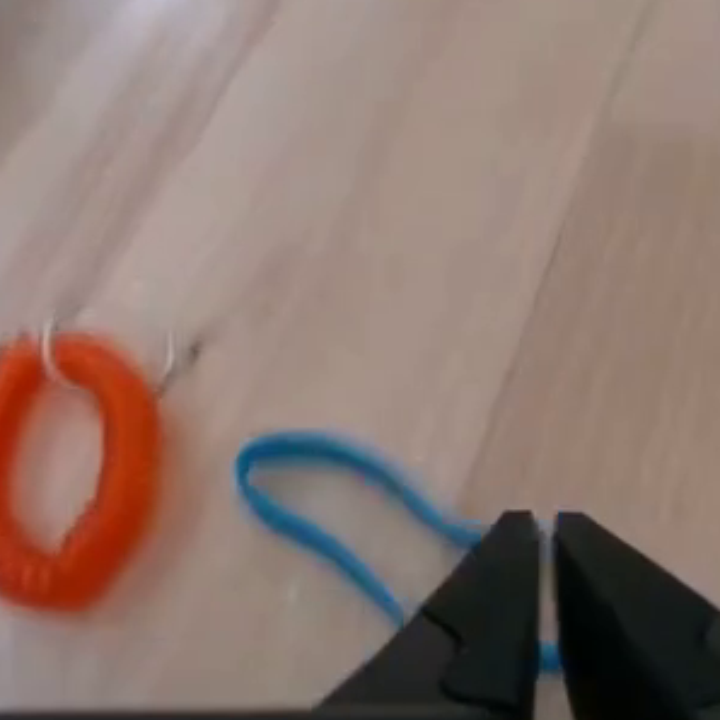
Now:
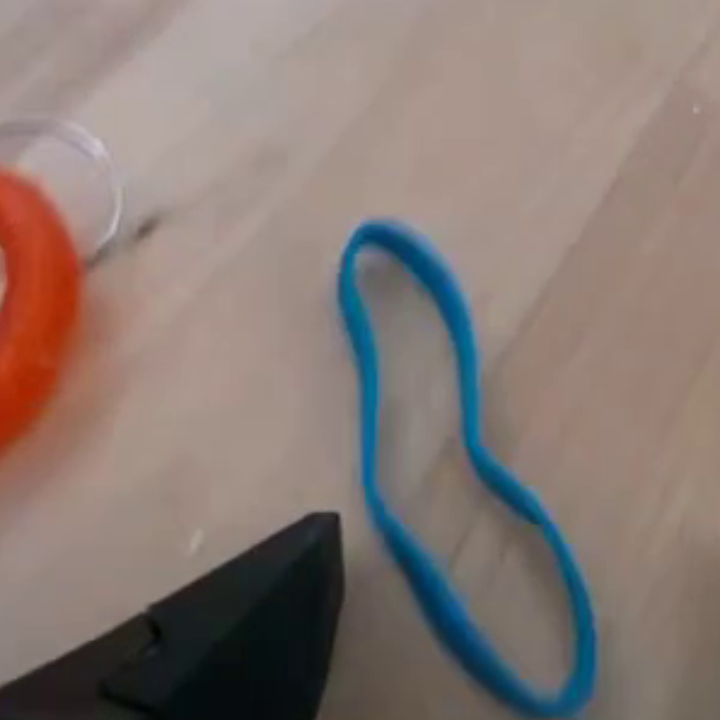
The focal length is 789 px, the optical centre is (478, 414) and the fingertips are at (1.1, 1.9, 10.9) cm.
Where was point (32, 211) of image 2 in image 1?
[108, 362]
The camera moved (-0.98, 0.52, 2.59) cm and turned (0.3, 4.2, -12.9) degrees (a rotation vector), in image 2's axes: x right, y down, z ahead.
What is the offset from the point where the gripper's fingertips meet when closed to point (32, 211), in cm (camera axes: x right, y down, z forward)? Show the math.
Same point in image 1: (108, 362)
Lens distortion: small
With the camera's turn undone = (108, 362) rotated by (-0.3, -4.2, 12.9) degrees = (57, 273)
Shift in y = 273 - 211 = 62 px
Pixels from centre = 273 - 414 = -141 px
Depth = (focal length * move down - pixels from centre * move ahead) / shift = (789 * 0.52 - (-141) * 2.59) / 62 = (410.28 - (-365.19)) / 62 = 775.47 / 62 = 12.5 cm
Right of the camera = (x - centre x) * depth / focal length = (32 - 478) * 12.5 / 789 = -7.1 cm
Down from the camera = (y - centre y) * depth / focal length = (211 - 414) * 12.5 / 789 = -3.2 cm
From the fingertips = (right, down, depth) - fingertips = (-7.1, -3.2, 12.5) - (1.1, 1.9, 10.9) = (-8.2, -5.1, 1.6) cm
Between the fingers? no
